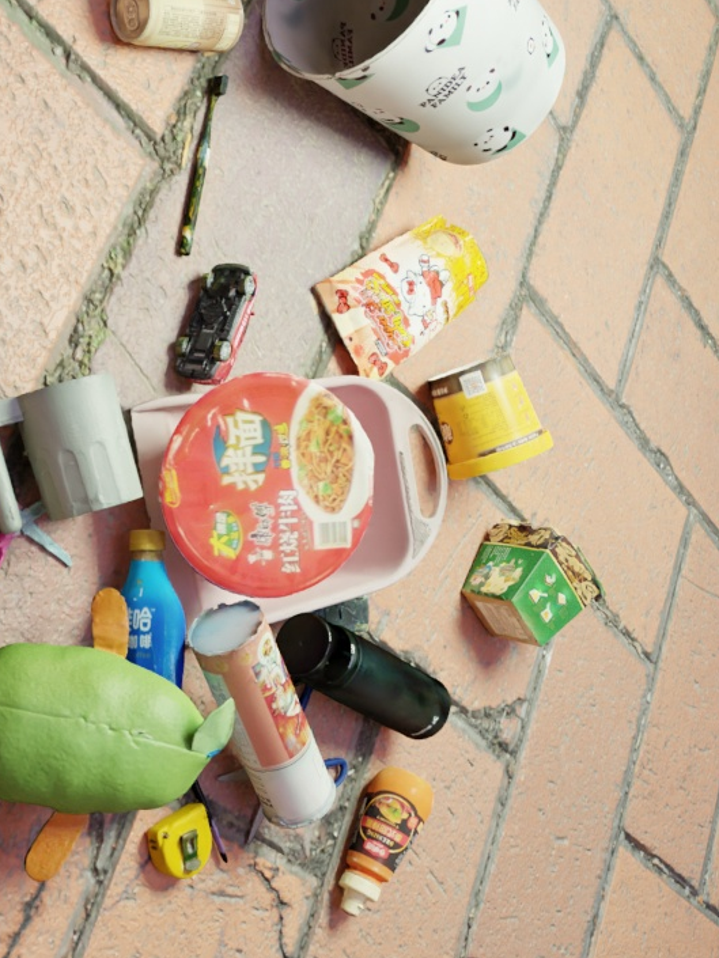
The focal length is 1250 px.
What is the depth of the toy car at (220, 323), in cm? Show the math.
Edges: (241, 264), (192, 382)
Actual size across the view ≈ 11.7 cm
Size in pixels = sqrt((241 - 192)^2 + (382 - 264)^2) = 128 px
Distance = focal length * actual size / size in pixels = 1250 * 11.7 / 128 = 114.3 cm
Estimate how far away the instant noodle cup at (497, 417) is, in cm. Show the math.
Edges: (447, 471), (551, 437)
Actual size across the view ≈ 12.0 cm
Size in pixels = sqrt((551 - 447)^2 + (471 - 437)^2) = 109 px
Distance = focal length * actual size / size in pixels = 1250 * 12.0 / 109 = 137.6 cm
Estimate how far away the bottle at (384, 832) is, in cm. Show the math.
Edges: (419, 777), (340, 907)
Actual size across the view ≈ 15.2 cm
Size in pixels = sqrt((419 - 340)^2 + (907 - 777)^2) = 152 px
Distance = focal length * actual size / size in pixels = 1250 * 15.2 / 152 = 125.0 cm
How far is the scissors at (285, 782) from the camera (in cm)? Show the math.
Edges: (237, 720), (293, 828)
Actual size across the view ≈ 11.6 cm
Size in pixels = sqrt((293 - 237)^2 + (828 - 720)^2) = 122 px
Distance = focal length * actual size / size in pixels = 1250 * 11.6 / 122 = 118.9 cm
